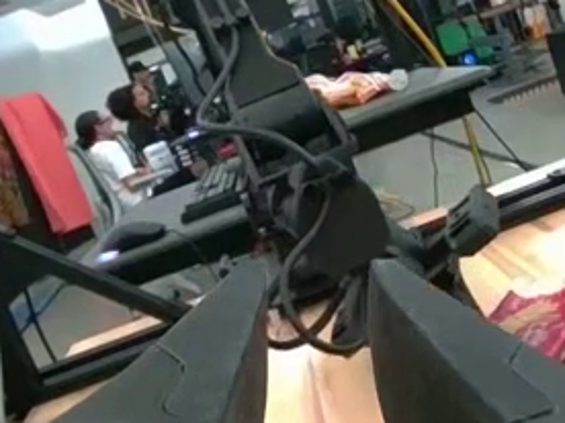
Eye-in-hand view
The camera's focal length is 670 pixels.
1. Give an estimate of the distance between the spot at column 379, row 111 and the spot at column 308, row 182.
A. 65 centimetres
B. 110 centimetres
A
2. From where the camera stands, is the spot at column 379, row 111 or the spot at column 306, row 191 closer?
A. the spot at column 379, row 111
B. the spot at column 306, row 191
B
3. For this image, determine the depth of the spot at column 342, row 258.
A. 45 centimetres
B. 65 centimetres
A
4. I'm checking: the spot at column 308, row 182 further than 82 centimetres from the camera?
A. No
B. Yes
A
5. So how far away from us is the spot at column 87, row 52 in this picture?
A. 492 centimetres
B. 345 centimetres
A
